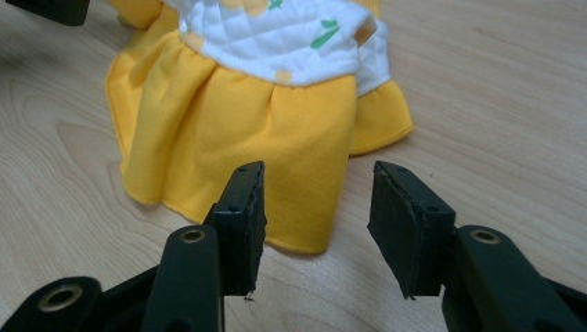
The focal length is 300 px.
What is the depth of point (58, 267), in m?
0.137
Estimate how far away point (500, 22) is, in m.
0.211
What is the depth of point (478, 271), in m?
0.055
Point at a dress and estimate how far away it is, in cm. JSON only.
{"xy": [245, 80], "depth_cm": 14.2}
